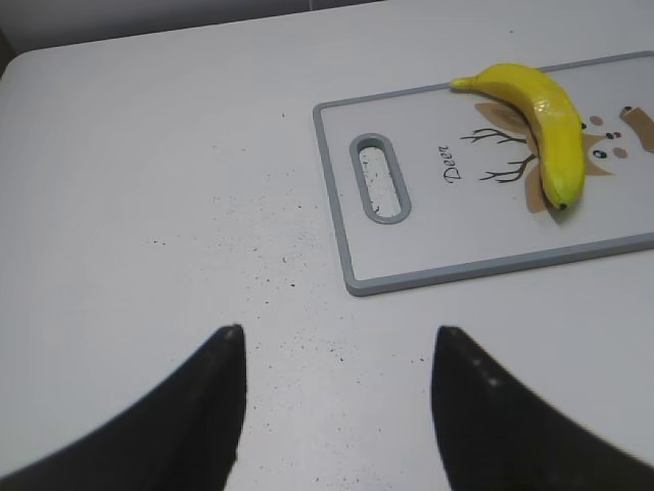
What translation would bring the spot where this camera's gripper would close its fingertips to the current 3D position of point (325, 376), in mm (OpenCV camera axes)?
(-4, 66, 225)

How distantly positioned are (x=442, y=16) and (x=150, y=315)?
0.475 metres

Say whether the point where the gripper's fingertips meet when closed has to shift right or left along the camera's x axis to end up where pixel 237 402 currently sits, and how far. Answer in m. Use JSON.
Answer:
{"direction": "left", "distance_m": 0.022}

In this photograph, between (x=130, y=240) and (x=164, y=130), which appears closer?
(x=130, y=240)

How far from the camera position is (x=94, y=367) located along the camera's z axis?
362 millimetres

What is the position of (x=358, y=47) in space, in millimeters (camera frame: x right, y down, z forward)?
(35, -207, 579)

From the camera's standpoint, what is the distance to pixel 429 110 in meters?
0.493

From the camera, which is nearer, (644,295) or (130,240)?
(644,295)

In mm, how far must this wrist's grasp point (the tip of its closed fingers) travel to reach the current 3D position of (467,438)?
35

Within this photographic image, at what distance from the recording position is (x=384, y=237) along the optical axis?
404mm

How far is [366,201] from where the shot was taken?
1.411 ft

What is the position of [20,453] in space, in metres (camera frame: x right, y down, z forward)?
(-0.199, 0.146, 0.329)

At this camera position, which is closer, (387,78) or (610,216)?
(610,216)

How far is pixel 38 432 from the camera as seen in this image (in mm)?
337

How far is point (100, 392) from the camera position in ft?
1.149

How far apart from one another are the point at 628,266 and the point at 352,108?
279 mm

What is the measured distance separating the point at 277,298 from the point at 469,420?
0.984ft

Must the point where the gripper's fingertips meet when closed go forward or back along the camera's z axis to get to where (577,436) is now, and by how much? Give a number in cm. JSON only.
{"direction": "back", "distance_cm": 4.5}

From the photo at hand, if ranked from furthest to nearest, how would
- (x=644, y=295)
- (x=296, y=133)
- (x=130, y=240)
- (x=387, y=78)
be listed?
(x=387, y=78) > (x=296, y=133) > (x=130, y=240) > (x=644, y=295)

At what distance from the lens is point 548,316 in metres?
0.359

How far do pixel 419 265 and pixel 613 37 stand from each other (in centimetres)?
37.7

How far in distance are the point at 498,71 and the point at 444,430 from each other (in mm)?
444

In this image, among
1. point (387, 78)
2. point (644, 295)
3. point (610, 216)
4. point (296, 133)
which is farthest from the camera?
point (387, 78)

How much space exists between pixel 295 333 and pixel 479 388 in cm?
28.6

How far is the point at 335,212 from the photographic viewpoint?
1.402 feet

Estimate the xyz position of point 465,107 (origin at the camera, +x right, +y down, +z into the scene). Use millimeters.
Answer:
(134, -117, 491)

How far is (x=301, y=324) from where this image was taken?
14.56 inches
